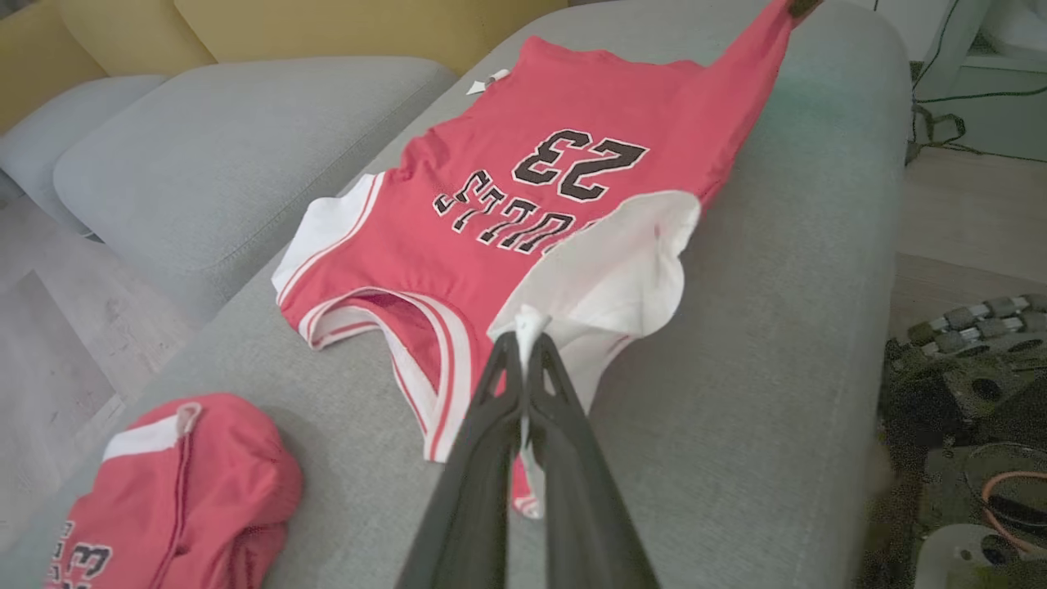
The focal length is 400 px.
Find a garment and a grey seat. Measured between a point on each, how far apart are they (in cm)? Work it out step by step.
Garment: at (532, 211), depth: about 30.5 cm
Grey seat: at (190, 181), depth: about 58.3 cm
Offset across the image: about 52.3 cm
Depth offset = 58.3 - 30.5 = 27.8 cm
Straight-line distance = sqrt(offset across the image^2 + depth offset^2) = sqrt(52.3^2 + 27.8^2) = 59.2 cm
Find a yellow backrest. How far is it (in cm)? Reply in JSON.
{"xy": [136, 35], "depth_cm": 129.8}
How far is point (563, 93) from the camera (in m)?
0.40
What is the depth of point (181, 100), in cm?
86.4
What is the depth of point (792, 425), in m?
0.21
